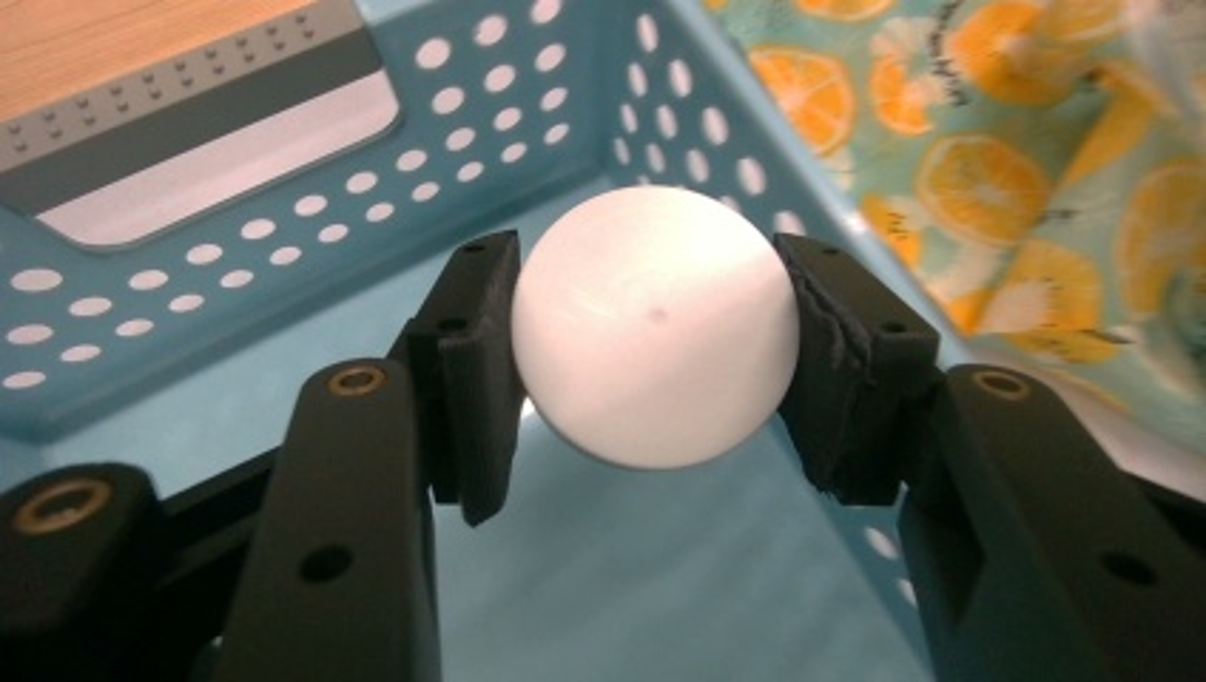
Question: Would the white ball at (655,319) go between two walls 70 millimetres apart?
Options: No | Yes
Answer: Yes

Question: which one closer to camera, the white ball at (655,319) or the basket at (692,575)?
Options: the white ball | the basket
Answer: the white ball

